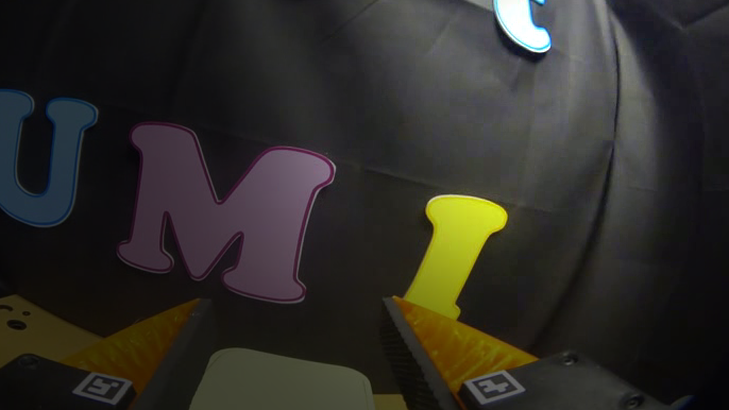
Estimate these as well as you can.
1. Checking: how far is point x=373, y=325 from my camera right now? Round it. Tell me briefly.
0.61 metres or so.
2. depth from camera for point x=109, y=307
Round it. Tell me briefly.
Estimated at 0.55 metres.
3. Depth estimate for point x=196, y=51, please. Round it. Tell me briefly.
Looks like 0.45 metres.
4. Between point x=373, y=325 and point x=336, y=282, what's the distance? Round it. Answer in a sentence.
I'd say 0.14 metres.
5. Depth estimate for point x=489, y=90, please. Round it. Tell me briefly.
Roughly 0.55 metres.
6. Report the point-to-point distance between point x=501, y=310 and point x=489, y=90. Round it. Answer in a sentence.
I'd say 0.49 metres.
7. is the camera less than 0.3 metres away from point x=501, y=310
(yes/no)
no
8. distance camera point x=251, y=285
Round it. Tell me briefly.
Depth: 0.55 metres.
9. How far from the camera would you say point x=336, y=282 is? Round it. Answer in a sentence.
It's about 0.57 metres away.
